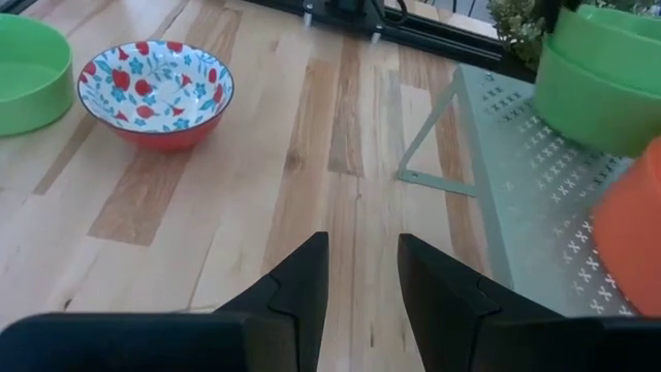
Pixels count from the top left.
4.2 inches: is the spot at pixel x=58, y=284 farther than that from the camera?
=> yes
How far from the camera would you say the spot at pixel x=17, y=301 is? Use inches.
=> 8.5 inches
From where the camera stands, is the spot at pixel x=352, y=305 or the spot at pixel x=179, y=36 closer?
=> the spot at pixel x=352, y=305
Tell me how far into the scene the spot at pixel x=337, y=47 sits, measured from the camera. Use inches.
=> 19.0 inches
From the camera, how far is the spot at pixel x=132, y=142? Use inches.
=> 10.9 inches
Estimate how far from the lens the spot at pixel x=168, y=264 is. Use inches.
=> 10.0 inches
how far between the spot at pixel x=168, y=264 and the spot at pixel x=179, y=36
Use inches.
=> 11.8 inches
